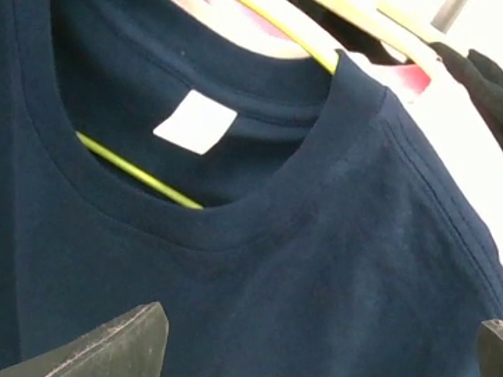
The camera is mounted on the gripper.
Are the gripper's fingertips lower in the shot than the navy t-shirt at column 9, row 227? yes
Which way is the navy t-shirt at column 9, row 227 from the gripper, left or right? left
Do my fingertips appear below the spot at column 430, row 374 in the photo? no
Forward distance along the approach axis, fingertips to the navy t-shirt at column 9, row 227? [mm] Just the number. 119
